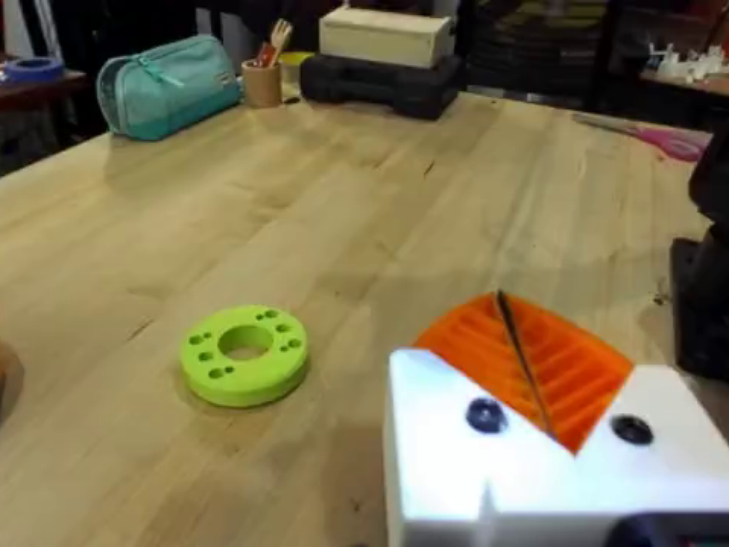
Estimate depth: the wooden box at pixel (388, 34). Answer in a sentence. -> From the viewpoint of this photo, the wooden box at pixel (388, 34) is 86cm away.
So how far away from us is the spot at (485, 46) in this picture? Answer in a sentence. -> From the viewpoint of this photo, the spot at (485, 46) is 179cm away.
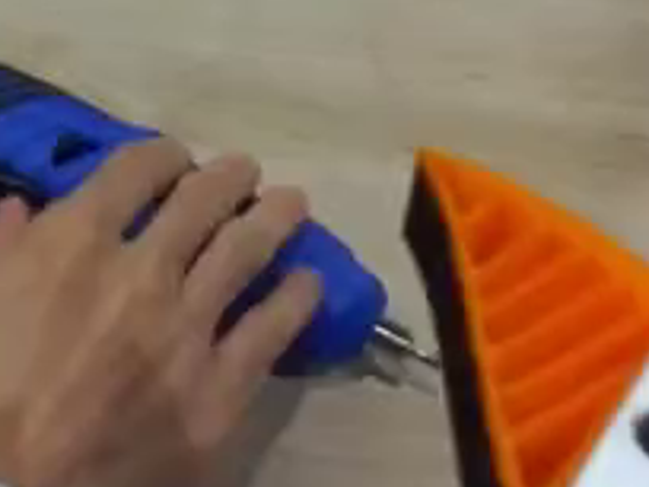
Estimate depth: the screwdriver at pixel (11, 148). Answer in a sentence. -> From the viewpoint of this photo, the screwdriver at pixel (11, 148) is 40cm away.
So how far away from us is the spot at (443, 437) in this picture? Answer in a sentence. -> From the viewpoint of this photo, the spot at (443, 437) is 49cm away.
